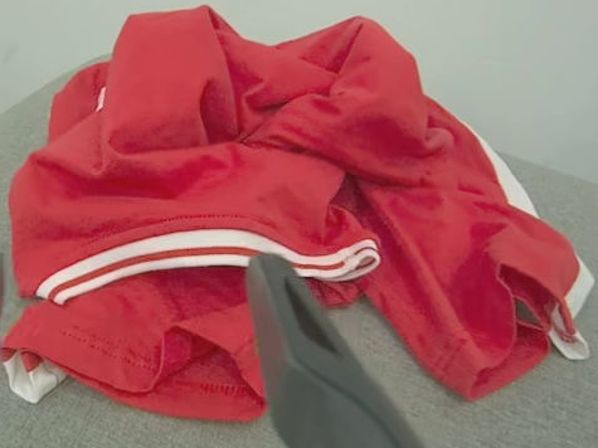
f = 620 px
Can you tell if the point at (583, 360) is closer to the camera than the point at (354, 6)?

yes

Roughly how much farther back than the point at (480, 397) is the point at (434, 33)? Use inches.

approx. 14.0 inches

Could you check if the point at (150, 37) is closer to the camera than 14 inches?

yes

